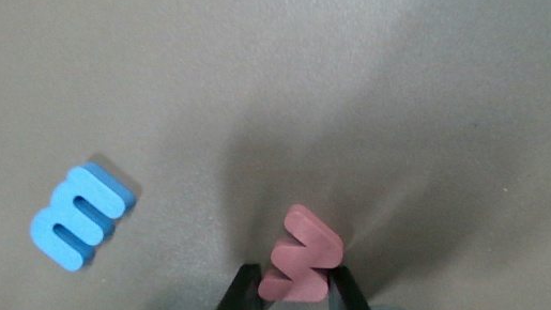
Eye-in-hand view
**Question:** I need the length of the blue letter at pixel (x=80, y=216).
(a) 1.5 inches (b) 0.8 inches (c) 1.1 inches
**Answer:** a

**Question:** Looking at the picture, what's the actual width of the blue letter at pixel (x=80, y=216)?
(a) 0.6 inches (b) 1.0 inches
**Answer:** b

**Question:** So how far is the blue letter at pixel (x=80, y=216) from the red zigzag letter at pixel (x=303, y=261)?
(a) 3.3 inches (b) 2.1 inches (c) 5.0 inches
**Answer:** a

